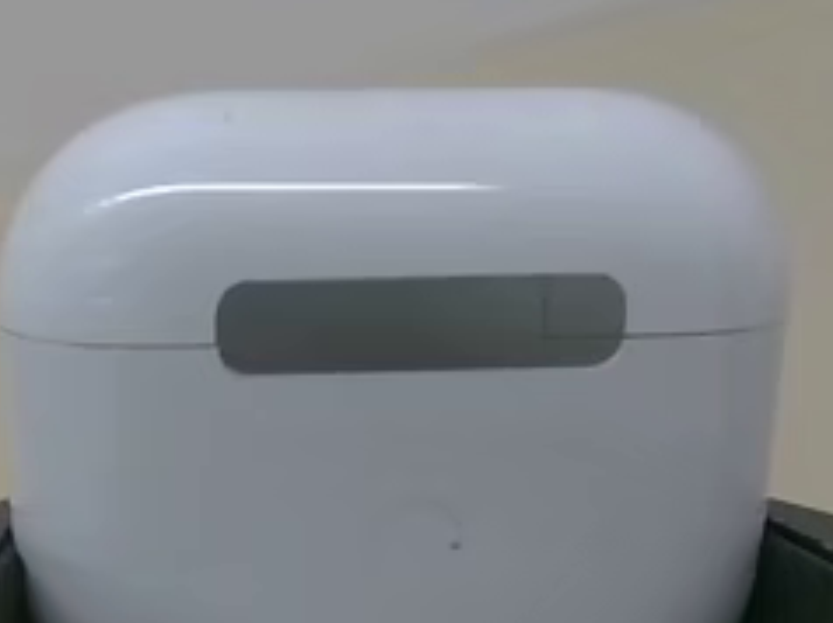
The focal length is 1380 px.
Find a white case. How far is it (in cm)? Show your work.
Position in the image: (397, 418)
Opposite edges: (8, 416), (771, 416)
Apparent span = 771 − 8 = 763 px
True span ≈ 4.7 cm
Distance = focal length × true span ÷ apparent span = 1380 × 4.7 ÷ 763 = 8.5 cm
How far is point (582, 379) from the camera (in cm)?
8.1
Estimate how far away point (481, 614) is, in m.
0.085
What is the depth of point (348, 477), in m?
0.082
